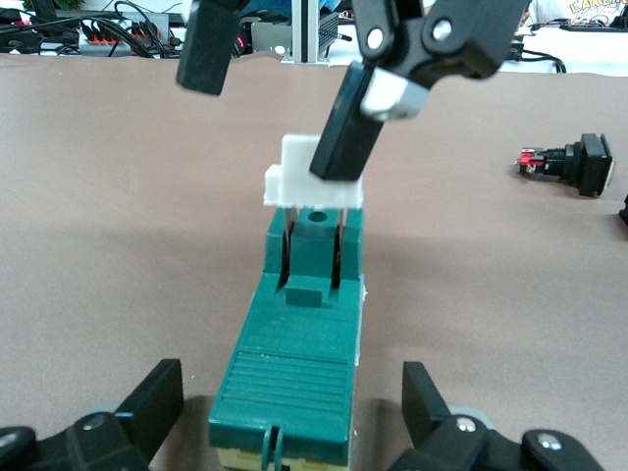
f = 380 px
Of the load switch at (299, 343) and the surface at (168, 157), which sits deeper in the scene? The surface at (168, 157).
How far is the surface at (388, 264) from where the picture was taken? 8.6in.
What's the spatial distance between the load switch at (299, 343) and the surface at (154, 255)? 5.1in.
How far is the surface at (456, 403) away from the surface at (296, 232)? 3.7in.
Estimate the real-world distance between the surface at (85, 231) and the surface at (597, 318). 11.6in.
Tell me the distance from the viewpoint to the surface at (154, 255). 8.7in.
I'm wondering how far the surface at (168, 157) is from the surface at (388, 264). 8.7in.
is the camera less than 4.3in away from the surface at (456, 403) No.
